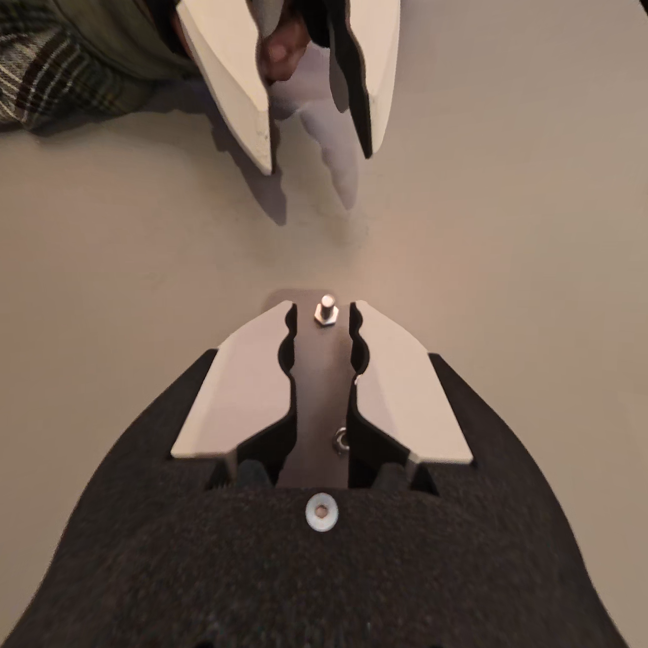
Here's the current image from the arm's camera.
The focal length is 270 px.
<question>Need depth of pixel [335, 291] from the camera. Report lengths in inches.</question>
<answer>approximately 7.0 inches</answer>
<question>Distance, pixel [12, 289] to pixel [19, 323] in inches?</question>
<answer>approximately 1.0 inches</answer>
<question>Measure pixel [87, 245] to pixel [457, 134], straight line. Report lengths in inches.</question>
<answer>approximately 11.0 inches</answer>
<question>Find the distance between pixel [159, 220] and the camera. Report lengths in inches.</question>
<answer>approximately 7.5 inches</answer>
<question>What depth does the camera see pixel [12, 289] at in inches?</question>
<answer>approximately 7.0 inches</answer>
